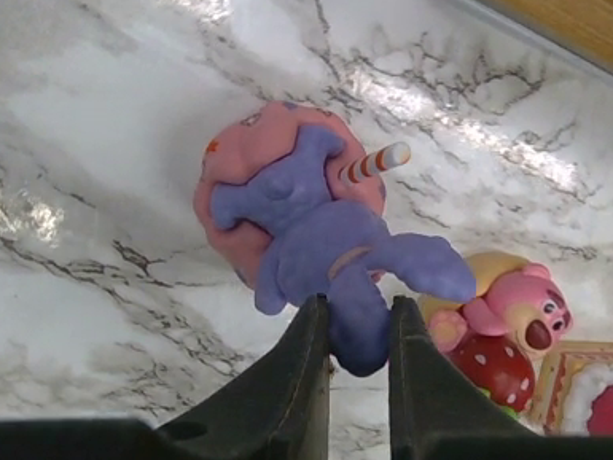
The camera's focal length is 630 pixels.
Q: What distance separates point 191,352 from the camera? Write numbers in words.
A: Twenty-four centimetres.
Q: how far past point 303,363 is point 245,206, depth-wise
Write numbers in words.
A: Eight centimetres.
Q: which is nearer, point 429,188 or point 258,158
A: Point 258,158.
